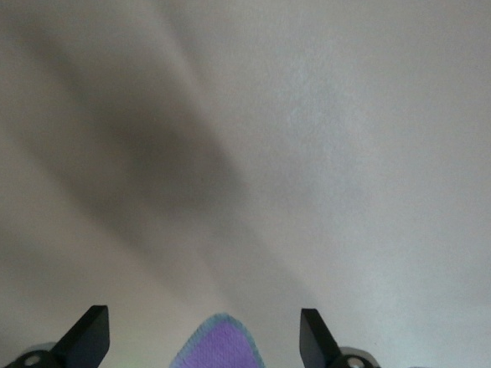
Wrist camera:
1. how far to the towel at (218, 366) from the fingertips
2.1 cm
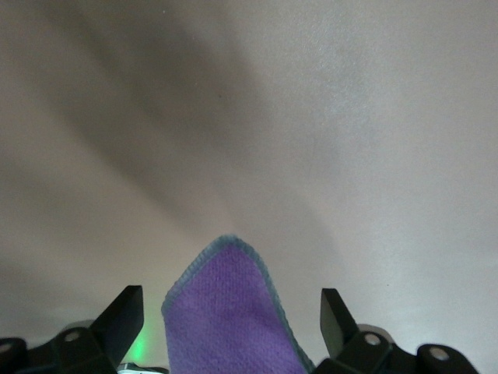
2. how far to the towel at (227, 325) from the fingertips
1.6 cm
